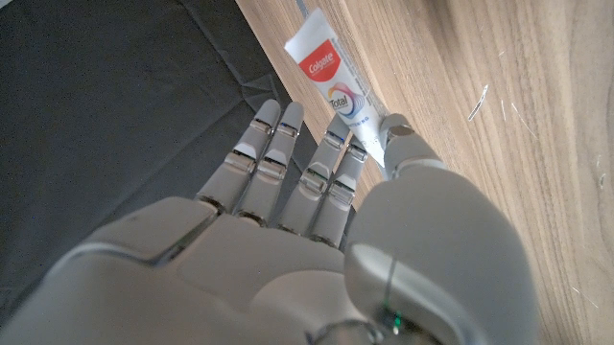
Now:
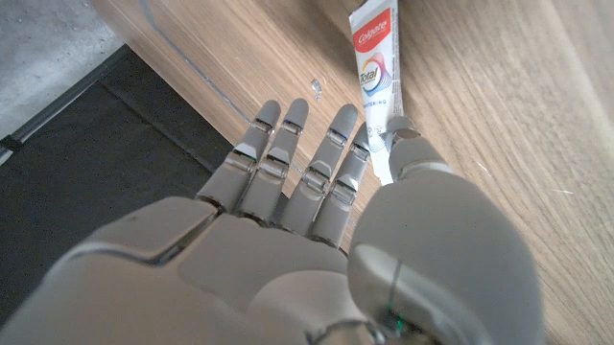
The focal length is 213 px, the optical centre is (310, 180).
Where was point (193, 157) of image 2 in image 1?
[224, 62]
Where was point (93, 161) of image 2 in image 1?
[114, 30]
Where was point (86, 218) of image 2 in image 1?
[102, 94]
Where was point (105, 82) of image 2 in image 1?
out of view
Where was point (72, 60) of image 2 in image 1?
out of view
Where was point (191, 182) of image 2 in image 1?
[217, 90]
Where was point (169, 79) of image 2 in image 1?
out of view
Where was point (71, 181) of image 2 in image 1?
[88, 47]
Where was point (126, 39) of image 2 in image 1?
out of view
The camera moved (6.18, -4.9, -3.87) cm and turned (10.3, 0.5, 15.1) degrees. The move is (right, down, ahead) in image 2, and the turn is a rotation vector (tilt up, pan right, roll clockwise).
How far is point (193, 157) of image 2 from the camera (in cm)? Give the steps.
In image 1: (224, 62)
Lens distortion: small, but non-square pixels can throw off triangulation
Estimated depth: about 60.2 cm
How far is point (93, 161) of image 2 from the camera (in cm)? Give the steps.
In image 1: (114, 30)
Lens distortion: small, but non-square pixels can throw off triangulation
Estimated depth: about 52.7 cm
